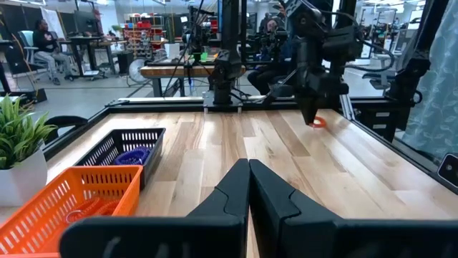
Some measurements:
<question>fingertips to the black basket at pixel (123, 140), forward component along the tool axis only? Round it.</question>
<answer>14 in more.</answer>
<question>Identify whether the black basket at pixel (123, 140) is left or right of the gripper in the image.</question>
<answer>The black basket at pixel (123, 140)? left.</answer>
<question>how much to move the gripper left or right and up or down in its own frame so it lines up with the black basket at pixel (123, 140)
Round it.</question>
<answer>Shift 9 in to the left and 5 in down.</answer>
